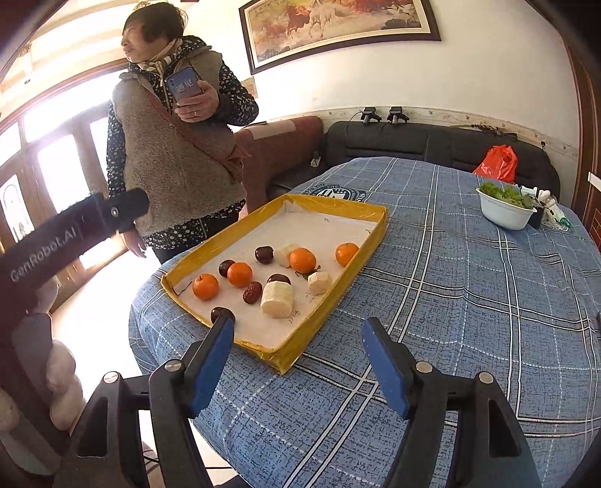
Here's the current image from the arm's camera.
closer to camera: the spot at pixel (144, 98) or the spot at pixel (435, 121)? Answer: The spot at pixel (144, 98).
Give me the range from the camera to the spot at pixel (322, 62). Roughly is fine. Say it as you would aloud. Answer: One hundred forty-eight centimetres.
How far from the camera would you say the spot at pixel (405, 249) is? Roughly is fine. Say it as you would aloud. Answer: Thirty-three centimetres.
Please report the distance between the lens and the spot at pixel (425, 214). Roughly is fine. Say it as you would aloud. Answer: Forty-one centimetres.
the depth at the spot at pixel (434, 104)? Roughly is fine. Say it as you would aloud. Answer: One hundred nineteen centimetres.
How far do you reckon the spot at pixel (322, 62) is from the spot at pixel (405, 249)? Roughly is fine. Say it as you would aloud. Answer: Two hundred six centimetres.
At what distance from the camera does the spot at pixel (330, 181) appear? Roughly is fine. Say it as you would aloud. Answer: Sixty-two centimetres.
